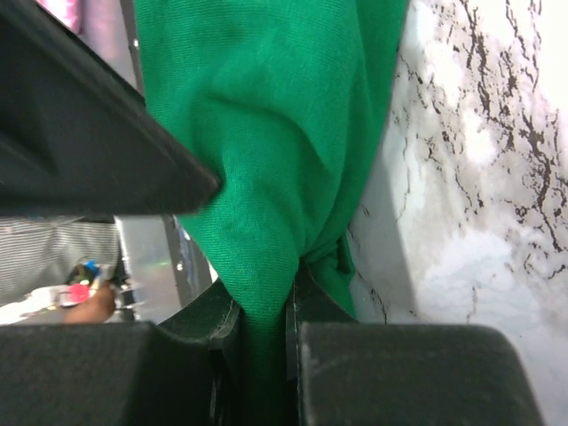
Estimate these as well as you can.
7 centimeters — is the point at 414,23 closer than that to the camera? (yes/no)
no
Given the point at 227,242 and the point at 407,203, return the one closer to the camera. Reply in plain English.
In the depth comparison of the point at 227,242 and the point at 407,203, the closer one is the point at 227,242.
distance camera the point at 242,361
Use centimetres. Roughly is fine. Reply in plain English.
From the viewpoint of this photo, the point at 242,361 is 9 centimeters away.
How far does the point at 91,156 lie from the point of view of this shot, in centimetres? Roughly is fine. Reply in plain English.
As far as I can tell, the point at 91,156 is 8 centimeters from the camera.
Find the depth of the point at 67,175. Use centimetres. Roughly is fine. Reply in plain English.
The point at 67,175 appears at a camera distance of 8 centimeters.
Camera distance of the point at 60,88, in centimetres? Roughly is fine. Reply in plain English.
The point at 60,88 is at a depth of 7 centimeters.
